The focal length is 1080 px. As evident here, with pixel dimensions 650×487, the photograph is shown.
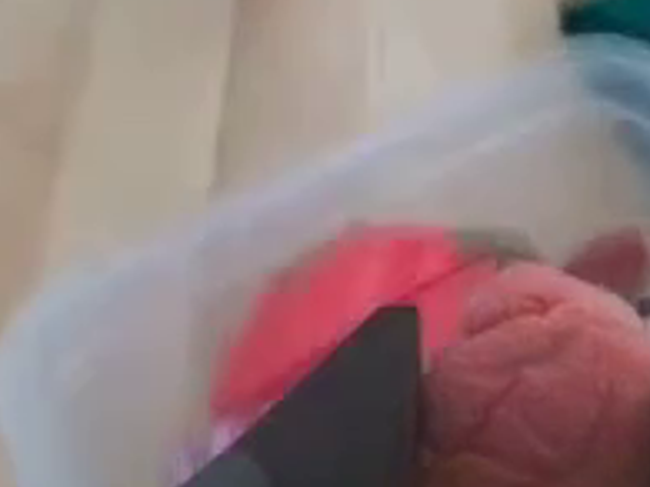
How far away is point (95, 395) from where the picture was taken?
228 mm

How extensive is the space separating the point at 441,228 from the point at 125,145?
13.1 centimetres

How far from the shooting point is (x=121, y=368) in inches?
9.17

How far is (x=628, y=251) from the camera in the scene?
0.916 feet

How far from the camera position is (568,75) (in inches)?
10.56

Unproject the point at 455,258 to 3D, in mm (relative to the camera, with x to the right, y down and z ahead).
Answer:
(29, 3, 234)

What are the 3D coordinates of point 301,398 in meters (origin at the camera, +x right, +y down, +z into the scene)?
(-0.001, 0.012, 0.084)

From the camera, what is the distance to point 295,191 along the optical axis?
24.5 cm

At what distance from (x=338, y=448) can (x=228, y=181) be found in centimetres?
25.1

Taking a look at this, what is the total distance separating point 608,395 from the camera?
9.3 centimetres

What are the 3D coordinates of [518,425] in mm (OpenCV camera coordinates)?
(17, 16, 95)

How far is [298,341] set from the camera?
22.4 centimetres

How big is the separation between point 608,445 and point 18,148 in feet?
0.912

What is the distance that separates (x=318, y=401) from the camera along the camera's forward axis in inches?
3.25

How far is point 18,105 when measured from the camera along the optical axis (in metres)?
0.354

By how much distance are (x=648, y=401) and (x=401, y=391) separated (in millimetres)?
23
